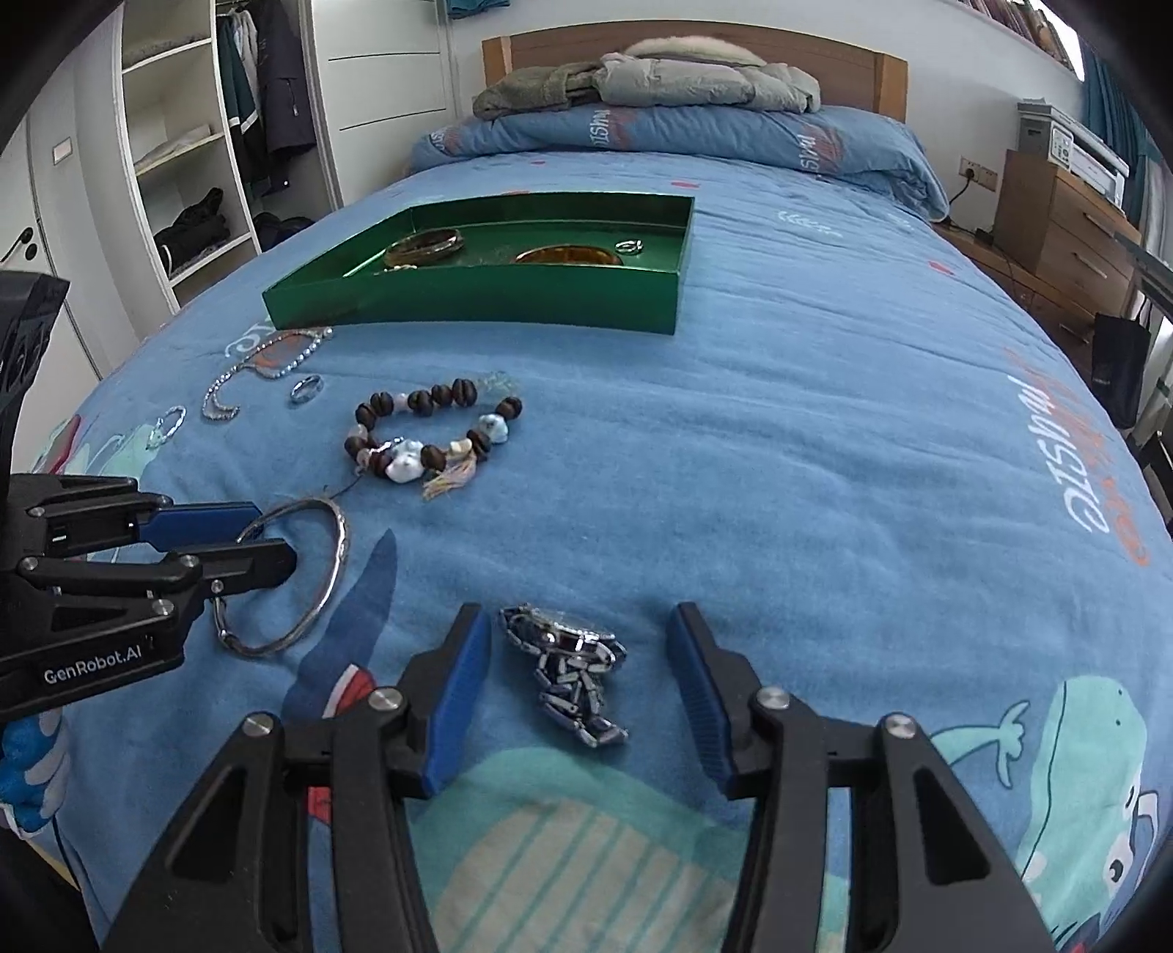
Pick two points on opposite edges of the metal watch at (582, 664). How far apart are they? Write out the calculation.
Real size ≈ 2.4 cm
Edge pixels: (538, 688), (622, 644)
Apparent size = √((622 - 538)² + (688 - 644)²) = 95 px
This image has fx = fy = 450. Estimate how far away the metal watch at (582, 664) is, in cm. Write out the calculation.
Depth = focal length · real size / apparent size = 450 · 2.4 / 95 = 11.4 cm
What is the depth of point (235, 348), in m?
0.27
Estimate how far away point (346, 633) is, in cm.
11.9
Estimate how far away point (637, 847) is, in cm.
7.9
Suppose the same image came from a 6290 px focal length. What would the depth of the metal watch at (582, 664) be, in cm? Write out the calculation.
Depth = focal length · real size / apparent size = 6290 · 2.4 / 95 = 158.9 cm
